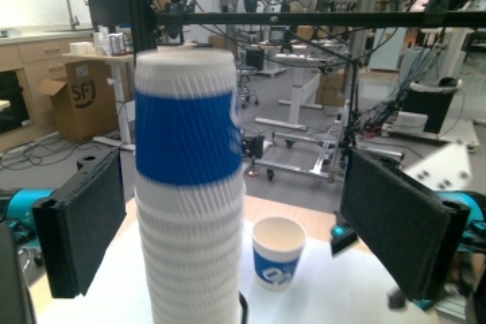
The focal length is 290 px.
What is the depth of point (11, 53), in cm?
222.4
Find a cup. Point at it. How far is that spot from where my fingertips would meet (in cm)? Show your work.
Where the fingertips would meet: at (233, 177), depth ≈ 11.2 cm
Cup: at (278, 234), depth ≈ 43.3 cm
Ahead = object depth - fingertip depth = 43.3 - 11.2 = 32.1 cm
Right of the fingertips ≈ 9.7 cm
Down from the fingertips ≈ 10.3 cm
Distance = √(ahead² + right² + down²) = √(32.1² + 9.7² + 10.3²) = 35.1 cm
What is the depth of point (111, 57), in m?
1.935
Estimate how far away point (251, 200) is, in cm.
67.4
